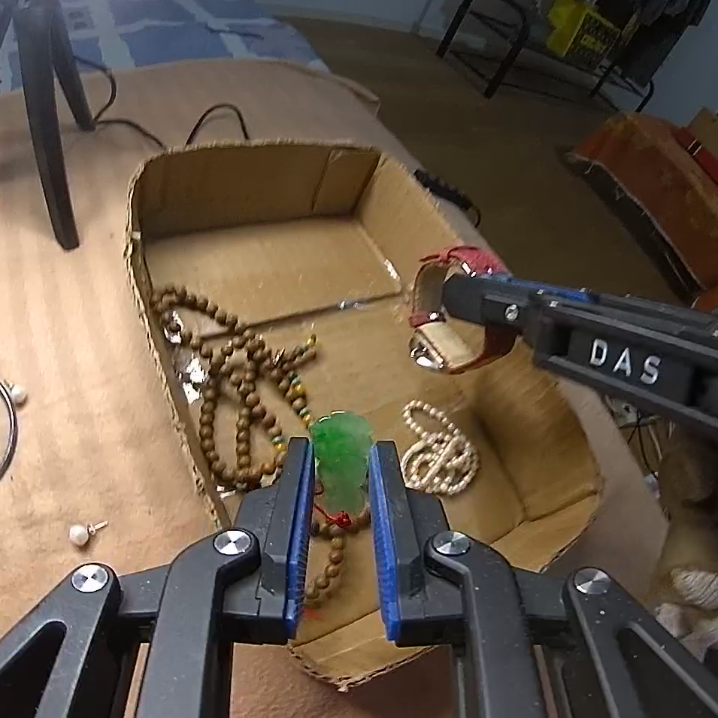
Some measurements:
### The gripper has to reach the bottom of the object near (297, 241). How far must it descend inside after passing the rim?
5.6 cm

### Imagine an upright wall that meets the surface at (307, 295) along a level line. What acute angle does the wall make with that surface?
89°

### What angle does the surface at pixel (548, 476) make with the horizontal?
86°

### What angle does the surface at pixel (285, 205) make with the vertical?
11°

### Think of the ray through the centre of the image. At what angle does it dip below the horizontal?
52°

